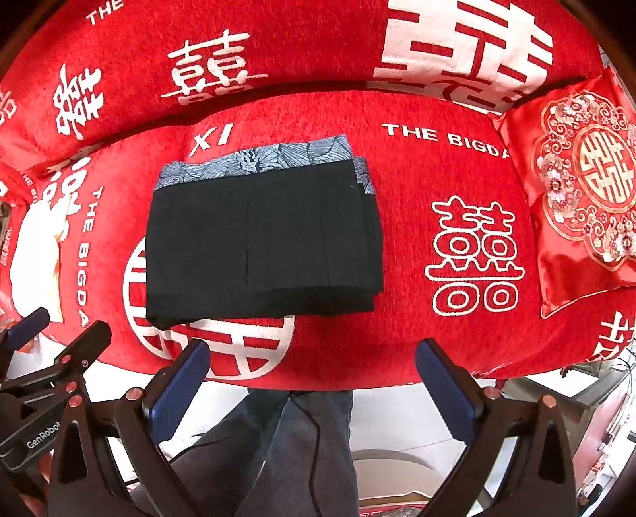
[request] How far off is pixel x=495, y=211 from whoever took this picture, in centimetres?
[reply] 29.2 centimetres
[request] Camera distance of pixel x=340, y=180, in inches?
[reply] 9.2 inches
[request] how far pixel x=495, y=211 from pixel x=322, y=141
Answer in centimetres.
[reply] 28.2 centimetres
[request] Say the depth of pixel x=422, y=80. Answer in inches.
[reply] 12.0 inches
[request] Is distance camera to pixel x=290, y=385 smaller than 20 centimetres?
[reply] No
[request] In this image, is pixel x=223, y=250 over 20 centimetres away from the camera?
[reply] Yes
